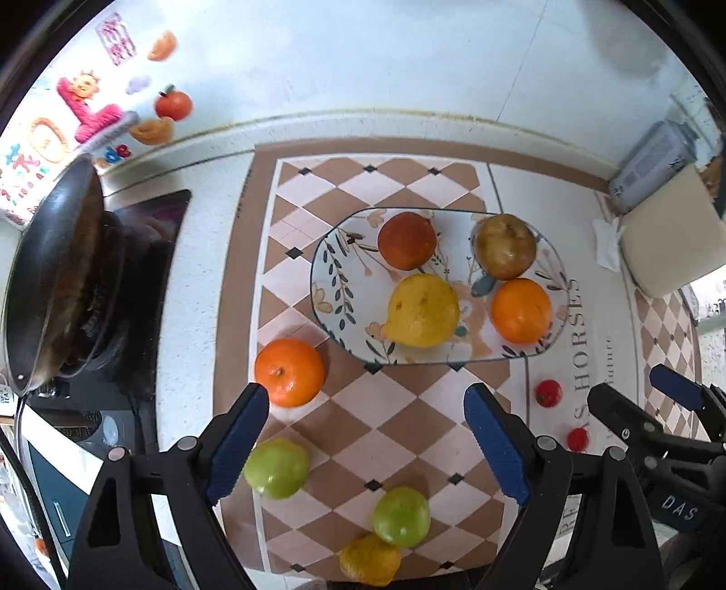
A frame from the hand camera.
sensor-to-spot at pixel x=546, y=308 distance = 220 mm
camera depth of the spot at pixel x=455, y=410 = 249 mm
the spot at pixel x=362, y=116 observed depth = 296 mm
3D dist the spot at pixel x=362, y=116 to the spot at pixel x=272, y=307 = 262 mm
